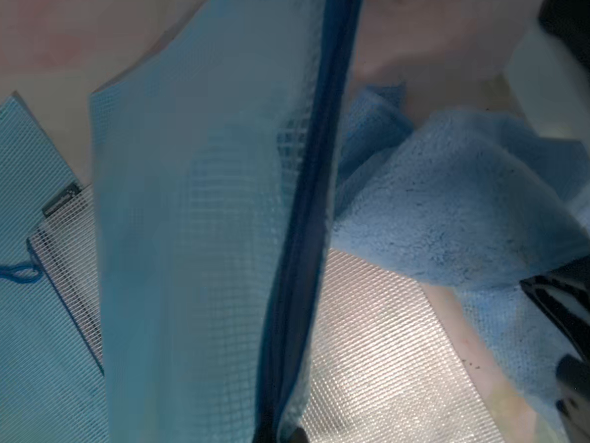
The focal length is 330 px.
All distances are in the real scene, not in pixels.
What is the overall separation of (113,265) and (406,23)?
253 millimetres

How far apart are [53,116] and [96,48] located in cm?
5.8

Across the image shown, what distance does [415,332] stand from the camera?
225 millimetres

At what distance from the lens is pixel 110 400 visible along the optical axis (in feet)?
0.827

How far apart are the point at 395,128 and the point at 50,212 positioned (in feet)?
0.843

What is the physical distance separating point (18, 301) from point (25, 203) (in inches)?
2.97

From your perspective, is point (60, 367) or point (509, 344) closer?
point (509, 344)

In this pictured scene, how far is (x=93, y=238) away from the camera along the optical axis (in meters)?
0.244

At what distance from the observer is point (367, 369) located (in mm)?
230

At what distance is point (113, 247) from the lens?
0.243m

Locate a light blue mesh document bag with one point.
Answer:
[204,230]

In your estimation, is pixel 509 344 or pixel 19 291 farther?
pixel 19 291

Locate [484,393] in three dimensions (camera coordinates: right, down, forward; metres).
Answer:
(0.126, 0.108, 0.223)

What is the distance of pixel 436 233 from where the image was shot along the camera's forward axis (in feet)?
0.523

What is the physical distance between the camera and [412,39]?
21.1 cm

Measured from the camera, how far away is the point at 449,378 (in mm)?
225

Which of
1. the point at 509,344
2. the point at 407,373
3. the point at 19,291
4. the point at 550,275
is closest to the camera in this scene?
the point at 550,275

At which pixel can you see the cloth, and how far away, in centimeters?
[453,201], 15.4 centimeters

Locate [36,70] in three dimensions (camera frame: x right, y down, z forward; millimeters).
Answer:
(-192, -104, 241)
